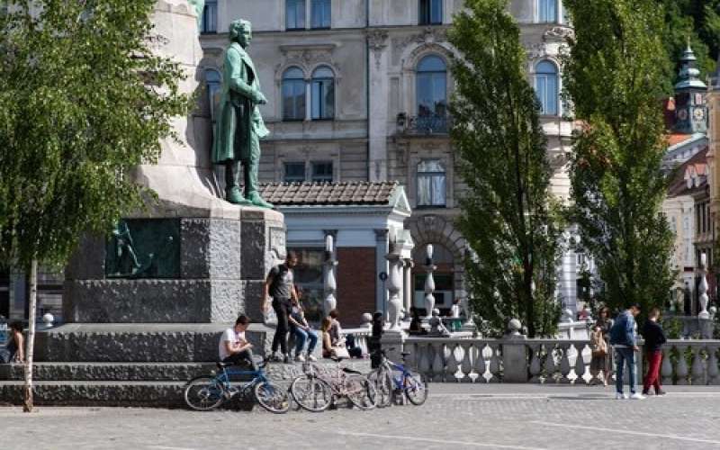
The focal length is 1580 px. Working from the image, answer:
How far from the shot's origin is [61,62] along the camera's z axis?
2175 centimetres

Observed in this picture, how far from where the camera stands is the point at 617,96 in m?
35.4

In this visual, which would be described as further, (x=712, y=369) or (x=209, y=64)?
(x=209, y=64)

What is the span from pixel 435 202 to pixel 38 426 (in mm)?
47302

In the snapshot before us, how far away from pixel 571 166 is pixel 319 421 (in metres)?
18.2

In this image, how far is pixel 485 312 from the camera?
1383 inches

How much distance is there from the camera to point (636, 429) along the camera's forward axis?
64.4 ft

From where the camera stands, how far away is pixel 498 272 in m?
35.2

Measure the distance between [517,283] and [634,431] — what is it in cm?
1595

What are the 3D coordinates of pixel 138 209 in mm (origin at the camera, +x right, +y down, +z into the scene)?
(-3161, -224, 22516)

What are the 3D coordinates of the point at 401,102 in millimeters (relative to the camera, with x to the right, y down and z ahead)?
(1756, -5155, 66312)

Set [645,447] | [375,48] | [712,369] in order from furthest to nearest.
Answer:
1. [375,48]
2. [712,369]
3. [645,447]

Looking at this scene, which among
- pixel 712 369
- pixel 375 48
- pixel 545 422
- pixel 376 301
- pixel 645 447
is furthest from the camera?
pixel 375 48

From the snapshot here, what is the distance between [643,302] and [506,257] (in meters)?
3.19

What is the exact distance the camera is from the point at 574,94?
36.4m

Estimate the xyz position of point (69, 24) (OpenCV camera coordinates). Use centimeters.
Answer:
(-408, -281, 2220)

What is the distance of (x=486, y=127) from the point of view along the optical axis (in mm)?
35938

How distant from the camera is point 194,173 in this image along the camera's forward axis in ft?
76.2

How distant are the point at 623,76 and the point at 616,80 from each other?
0.19 meters

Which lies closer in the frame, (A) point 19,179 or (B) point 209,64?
(A) point 19,179

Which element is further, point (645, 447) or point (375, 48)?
point (375, 48)

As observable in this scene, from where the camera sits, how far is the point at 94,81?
21859mm

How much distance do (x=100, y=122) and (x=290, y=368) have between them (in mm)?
4314
